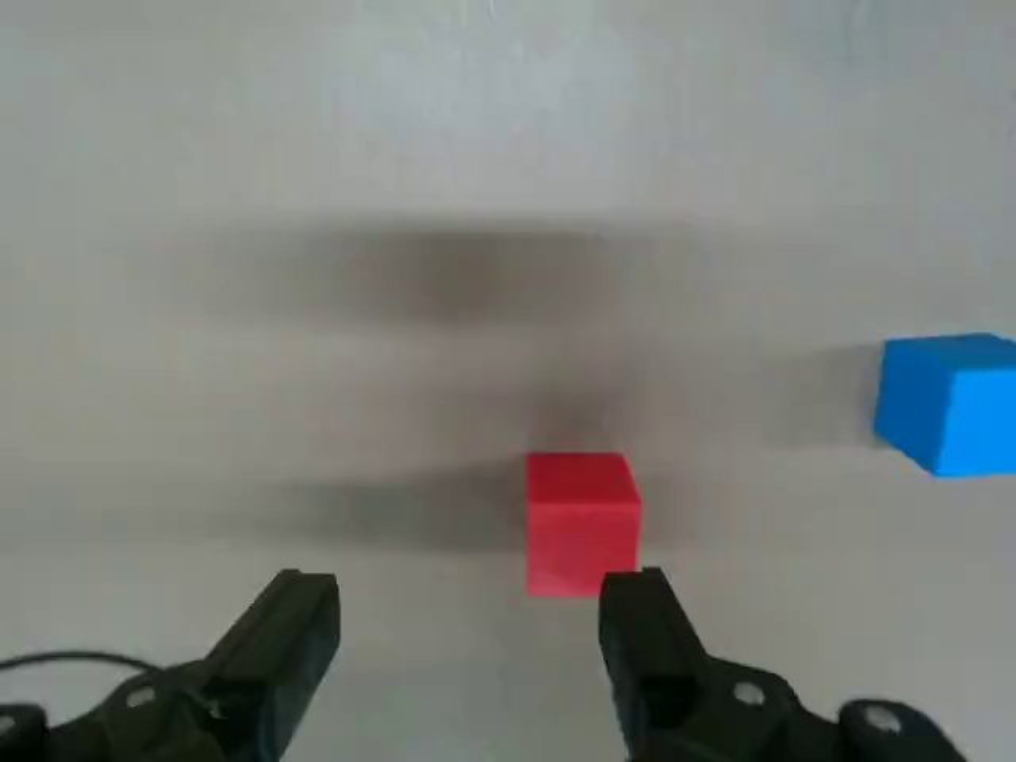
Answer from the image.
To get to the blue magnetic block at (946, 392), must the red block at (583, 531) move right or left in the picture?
Right
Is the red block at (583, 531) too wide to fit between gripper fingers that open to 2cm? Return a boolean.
True
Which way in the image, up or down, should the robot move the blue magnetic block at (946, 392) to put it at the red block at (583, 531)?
Down
